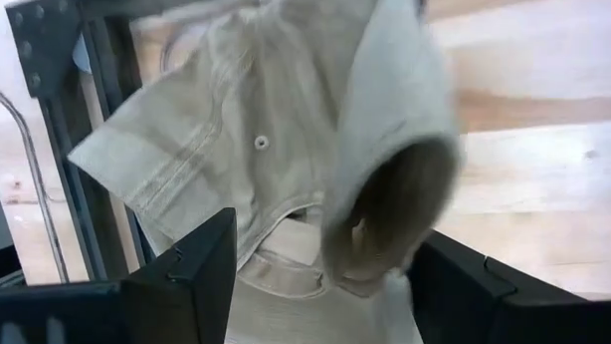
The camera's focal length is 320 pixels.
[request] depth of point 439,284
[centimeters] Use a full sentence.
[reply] From where the picture was taken, point 439,284 is about 7.7 centimeters away.
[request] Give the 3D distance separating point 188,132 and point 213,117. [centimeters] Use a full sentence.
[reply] The real-world distance between point 188,132 and point 213,117 is approximately 1.6 centimeters.
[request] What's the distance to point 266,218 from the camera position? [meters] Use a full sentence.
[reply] The distance between the lens and point 266,218 is 0.186 meters.
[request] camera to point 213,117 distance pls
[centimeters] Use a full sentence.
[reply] Point 213,117 has a depth from the camera of 18.4 centimeters.
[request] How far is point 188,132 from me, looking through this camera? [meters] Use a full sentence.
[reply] The distance between the lens and point 188,132 is 0.181 meters.
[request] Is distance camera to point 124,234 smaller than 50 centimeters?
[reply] Yes
